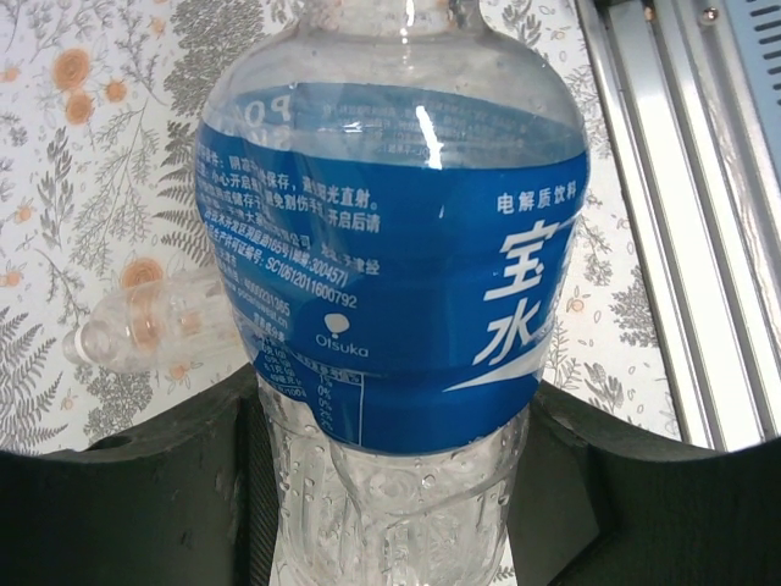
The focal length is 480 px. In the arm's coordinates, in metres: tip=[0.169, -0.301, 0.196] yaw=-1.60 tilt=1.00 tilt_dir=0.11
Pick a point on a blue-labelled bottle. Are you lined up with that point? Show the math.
Blue-labelled bottle: pixel (391, 270)
Going straight down, the gripper lands at: (389, 354)
Error right in the image ~ 0.021 m
Error up in the image ~ 0.011 m
Image right, in the arm's axes = (cos(yaw), sin(yaw)) = (cos(-1.60), sin(-1.60)) = (-0.029, -1.000)
Image up, in the arm's axes = (-sin(yaw), cos(yaw)) = (1.000, -0.029)
Move = error right * image right + error up * image up = 0.021 * (-0.029, -1.000) + 0.011 * (1.000, -0.029) = (0.010, -0.021) m
New position = tip + move = (0.169, -0.301) + (0.010, -0.021) = (0.179, -0.322) m
Length of the move = sqrt(0.010**2 + (-0.021)**2) = 0.023 m
Lined up (within 0.02 m)? 0.023 >= 0.02, so no
